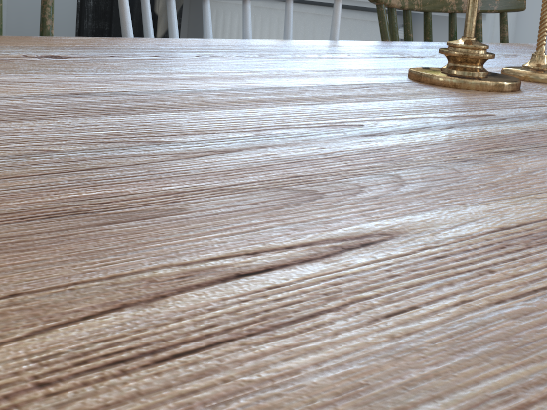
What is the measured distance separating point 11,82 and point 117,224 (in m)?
0.35

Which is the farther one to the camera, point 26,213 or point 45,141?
point 45,141

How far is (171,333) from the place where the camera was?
0.78 feet

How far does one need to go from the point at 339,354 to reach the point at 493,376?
39 mm

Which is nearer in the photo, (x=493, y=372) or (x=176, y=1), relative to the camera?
(x=493, y=372)

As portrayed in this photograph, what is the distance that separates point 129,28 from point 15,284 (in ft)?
2.79

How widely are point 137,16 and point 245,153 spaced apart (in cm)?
323

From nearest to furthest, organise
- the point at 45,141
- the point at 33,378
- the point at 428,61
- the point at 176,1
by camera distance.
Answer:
the point at 33,378, the point at 45,141, the point at 428,61, the point at 176,1

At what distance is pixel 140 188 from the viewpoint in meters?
0.38

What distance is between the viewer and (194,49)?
0.98 m

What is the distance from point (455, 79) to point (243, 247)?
1.91ft

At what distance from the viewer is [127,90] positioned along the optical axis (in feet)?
2.14

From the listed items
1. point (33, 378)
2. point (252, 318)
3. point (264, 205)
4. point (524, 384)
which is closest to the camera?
point (33, 378)

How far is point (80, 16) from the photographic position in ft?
12.6

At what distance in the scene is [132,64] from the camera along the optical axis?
81cm

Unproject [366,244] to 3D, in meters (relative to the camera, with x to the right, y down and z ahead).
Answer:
(0.03, 0.01, 0.33)

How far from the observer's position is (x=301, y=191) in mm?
403

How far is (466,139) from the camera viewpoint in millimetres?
576

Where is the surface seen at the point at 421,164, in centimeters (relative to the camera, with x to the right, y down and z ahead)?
(8, -2, 48)

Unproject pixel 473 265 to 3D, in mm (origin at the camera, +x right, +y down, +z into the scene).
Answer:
(70, 21, 317)

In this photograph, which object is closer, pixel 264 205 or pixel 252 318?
pixel 252 318

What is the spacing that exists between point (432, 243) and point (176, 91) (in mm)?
371

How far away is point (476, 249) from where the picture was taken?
1.10 ft
